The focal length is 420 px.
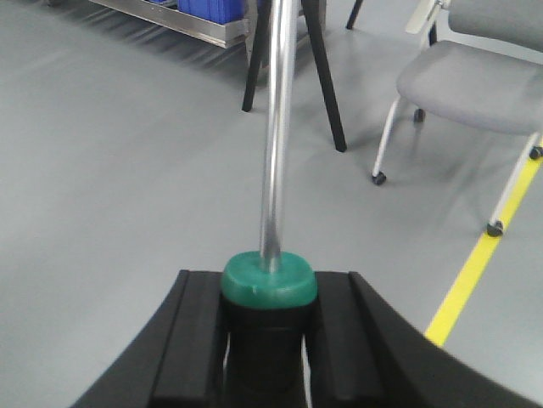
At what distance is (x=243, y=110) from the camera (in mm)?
2082

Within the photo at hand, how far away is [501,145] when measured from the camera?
180.7cm

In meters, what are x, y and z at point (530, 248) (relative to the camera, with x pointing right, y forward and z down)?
(0.882, 1.444, 0.201)

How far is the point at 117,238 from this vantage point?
1.563 meters

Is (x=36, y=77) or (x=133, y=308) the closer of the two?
(x=133, y=308)

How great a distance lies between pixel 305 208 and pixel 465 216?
1.924 ft

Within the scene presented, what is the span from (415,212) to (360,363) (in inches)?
62.16

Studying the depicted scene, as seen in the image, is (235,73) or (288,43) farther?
(235,73)

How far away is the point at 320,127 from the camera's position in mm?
1964

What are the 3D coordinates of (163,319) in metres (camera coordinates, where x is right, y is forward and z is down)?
(-0.024, 0.092, 0.028)

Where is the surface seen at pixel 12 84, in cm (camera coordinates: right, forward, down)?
(-142.3, 232.2, -57.7)

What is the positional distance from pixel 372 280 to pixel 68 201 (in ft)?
4.001

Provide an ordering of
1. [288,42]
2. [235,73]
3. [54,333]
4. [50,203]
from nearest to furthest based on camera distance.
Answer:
[288,42] → [54,333] → [50,203] → [235,73]

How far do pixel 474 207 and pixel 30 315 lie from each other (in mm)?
1586

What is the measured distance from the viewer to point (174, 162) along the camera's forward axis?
1837 mm

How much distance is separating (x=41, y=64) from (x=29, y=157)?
853 millimetres

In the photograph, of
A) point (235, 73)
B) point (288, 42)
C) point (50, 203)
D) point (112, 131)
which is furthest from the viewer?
point (235, 73)

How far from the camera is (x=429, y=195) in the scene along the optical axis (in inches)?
64.15

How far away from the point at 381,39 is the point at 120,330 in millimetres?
2111

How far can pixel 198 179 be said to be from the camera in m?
1.760

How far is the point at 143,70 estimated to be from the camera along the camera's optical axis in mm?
2383

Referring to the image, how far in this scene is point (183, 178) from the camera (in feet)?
5.812

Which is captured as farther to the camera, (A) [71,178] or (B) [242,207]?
(A) [71,178]
